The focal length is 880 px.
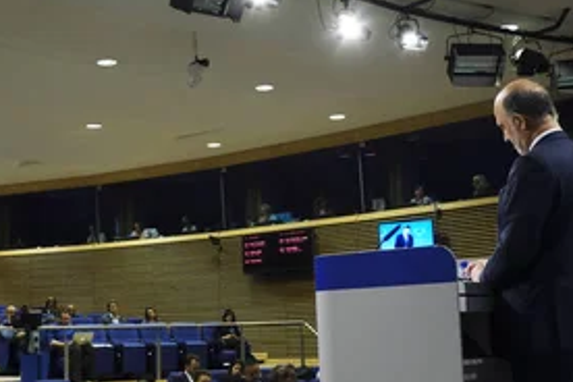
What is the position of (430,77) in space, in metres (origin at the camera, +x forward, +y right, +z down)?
(10.40, 1.63, -1.29)

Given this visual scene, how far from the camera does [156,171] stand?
1571 centimetres

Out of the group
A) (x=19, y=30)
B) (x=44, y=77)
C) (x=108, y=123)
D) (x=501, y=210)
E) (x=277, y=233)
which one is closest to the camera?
(x=501, y=210)

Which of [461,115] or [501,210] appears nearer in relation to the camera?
[501,210]

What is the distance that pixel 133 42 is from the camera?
26.8 ft

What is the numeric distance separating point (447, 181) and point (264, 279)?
11.3 feet

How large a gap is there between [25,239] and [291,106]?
8.31 meters

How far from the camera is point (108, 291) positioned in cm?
1597

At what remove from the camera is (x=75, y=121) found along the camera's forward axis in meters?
11.5

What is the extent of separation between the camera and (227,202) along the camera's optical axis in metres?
15.4

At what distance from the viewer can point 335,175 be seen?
14.2m

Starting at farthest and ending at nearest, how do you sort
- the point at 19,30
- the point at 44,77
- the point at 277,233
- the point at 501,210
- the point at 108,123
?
the point at 277,233 → the point at 108,123 → the point at 44,77 → the point at 19,30 → the point at 501,210

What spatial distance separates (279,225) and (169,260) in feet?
7.86

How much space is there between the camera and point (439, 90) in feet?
36.3

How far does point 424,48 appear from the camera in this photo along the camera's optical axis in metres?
8.53

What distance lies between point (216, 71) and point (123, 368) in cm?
411

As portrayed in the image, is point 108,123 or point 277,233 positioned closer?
point 108,123

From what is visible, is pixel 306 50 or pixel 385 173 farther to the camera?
pixel 385 173

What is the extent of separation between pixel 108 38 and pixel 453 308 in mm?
6220

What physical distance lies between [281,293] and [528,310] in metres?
11.8

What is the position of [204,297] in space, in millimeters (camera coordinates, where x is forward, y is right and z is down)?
(14952, -1408, 1832)

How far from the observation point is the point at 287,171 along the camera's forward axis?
14.7 m

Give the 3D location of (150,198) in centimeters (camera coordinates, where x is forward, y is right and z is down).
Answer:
(1623, -254, 13)
